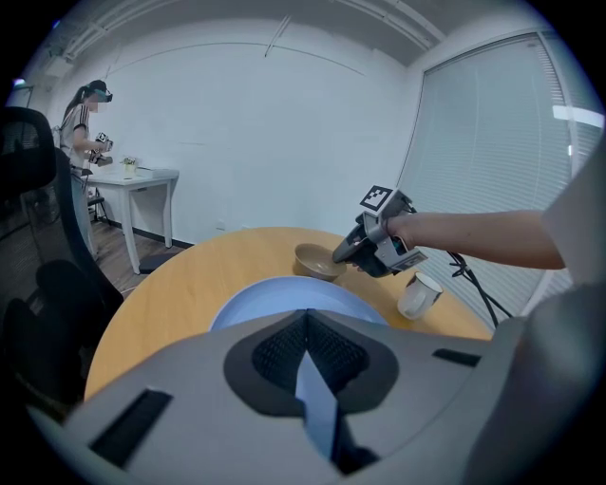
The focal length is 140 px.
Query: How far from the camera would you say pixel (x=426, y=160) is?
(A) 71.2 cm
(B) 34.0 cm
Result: (A)
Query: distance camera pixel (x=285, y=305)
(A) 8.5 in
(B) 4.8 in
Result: (A)
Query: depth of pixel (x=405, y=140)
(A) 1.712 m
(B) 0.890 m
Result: (B)
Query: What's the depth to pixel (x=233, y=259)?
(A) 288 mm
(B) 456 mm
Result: (A)
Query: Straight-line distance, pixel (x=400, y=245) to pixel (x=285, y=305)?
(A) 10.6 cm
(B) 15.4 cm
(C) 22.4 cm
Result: (C)
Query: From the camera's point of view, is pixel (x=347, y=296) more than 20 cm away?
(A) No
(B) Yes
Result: (B)
